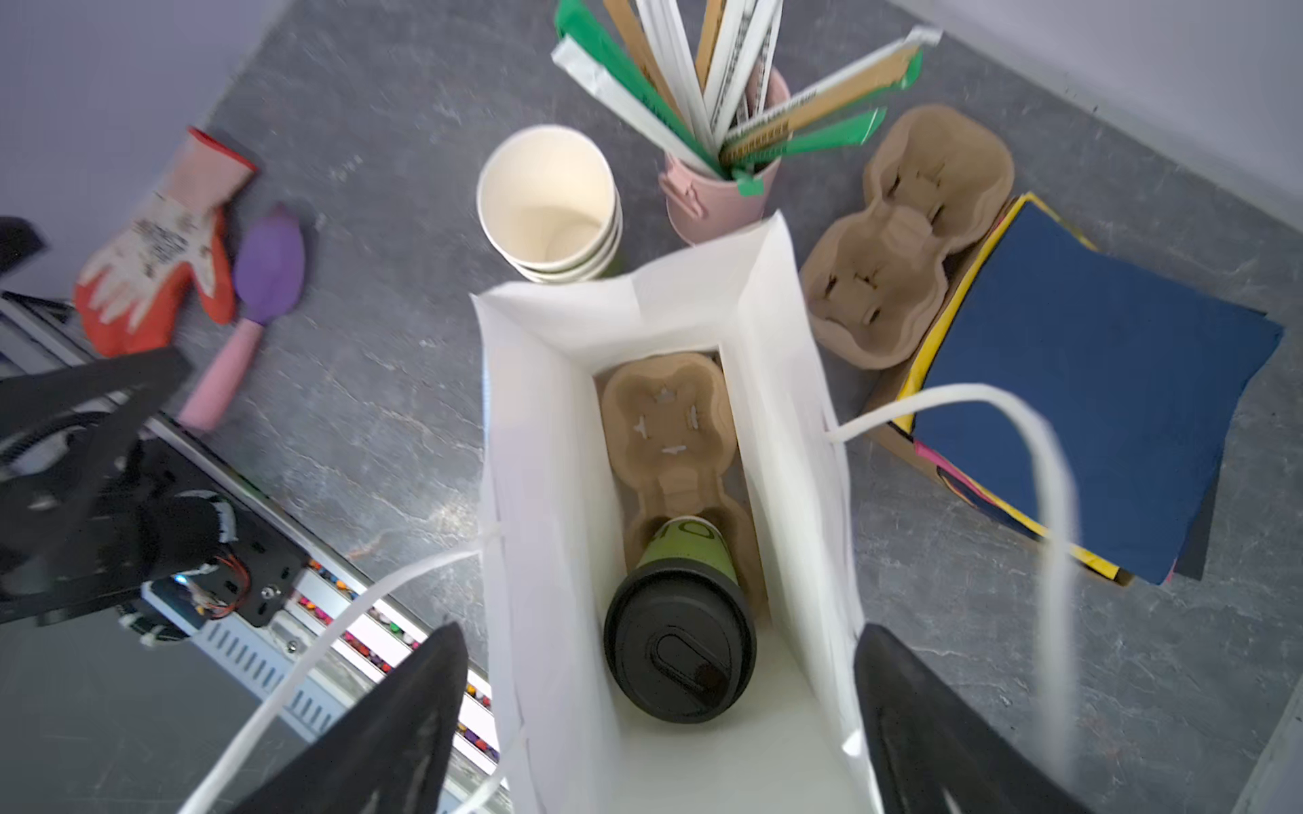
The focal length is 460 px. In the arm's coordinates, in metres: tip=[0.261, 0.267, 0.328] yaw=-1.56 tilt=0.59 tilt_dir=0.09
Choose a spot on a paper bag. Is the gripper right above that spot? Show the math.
Paper bag: at (590, 756)
Spot straight below the gripper: (670, 502)
Gap right in the image ≈ -0.033 m
Gap up in the image ≈ -0.086 m
Image right, in the arm's axes = (cos(yaw), sin(yaw)) = (cos(-1.56), sin(-1.56)) = (0.011, -1.000)
Image up, in the arm's axes = (-sin(yaw), cos(yaw)) = (1.000, 0.011)
Move = gap right × image right + gap up × image up = -0.033 × (0.011, -1.000) + (-0.086) × (1.000, 0.011) = (-0.086, 0.032) m
New position = tip + move = (0.261, 0.267) + (-0.086, 0.032) = (0.175, 0.299) m
Distance to move = √((-0.086)² + 0.032²) = 0.092 m
Lined up (within 0.02 m)? 0.092 ≥ 0.02, so no
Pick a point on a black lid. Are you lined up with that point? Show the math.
Black lid: at (681, 629)
Spot straight below the gripper: (670, 502)
Gap right in the image ≈ 0.006 m
Gap up in the image ≈ -0.052 m
Image right, in the arm's axes = (cos(yaw), sin(yaw)) = (cos(-1.56), sin(-1.56)) = (0.011, -1.000)
Image up, in the arm's axes = (-sin(yaw), cos(yaw)) = (1.000, 0.011)
Move = gap right × image right + gap up × image up = 0.006 × (0.011, -1.000) + (-0.052) × (1.000, 0.011) = (-0.052, -0.007) m
New position = tip + move = (0.261, 0.267) + (-0.052, -0.007) = (0.209, 0.260) m
Distance to move = √((-0.052)² + (-0.007)²) = 0.052 m
Lined up (within 0.02 m)? 0.052 ≥ 0.02, so no
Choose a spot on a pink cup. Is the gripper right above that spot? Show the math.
Pink cup: at (708, 207)
Spot straight below the gripper: (670, 502)
Gap right in the image ≈ 0.030 m
Gap up in the image ≈ 0.213 m
Image right, in the arm's axes = (cos(yaw), sin(yaw)) = (cos(-1.56), sin(-1.56)) = (0.011, -1.000)
Image up, in the arm's axes = (-sin(yaw), cos(yaw)) = (1.000, 0.011)
Move = gap right × image right + gap up × image up = 0.030 × (0.011, -1.000) + 0.213 × (1.000, 0.011) = (0.213, -0.028) m
New position = tip + move = (0.261, 0.267) + (0.213, -0.028) = (0.474, 0.239) m
Distance to move = √(0.213² + (-0.028)²) = 0.215 m
Lined up (within 0.02 m)? 0.215 ≥ 0.02, so no
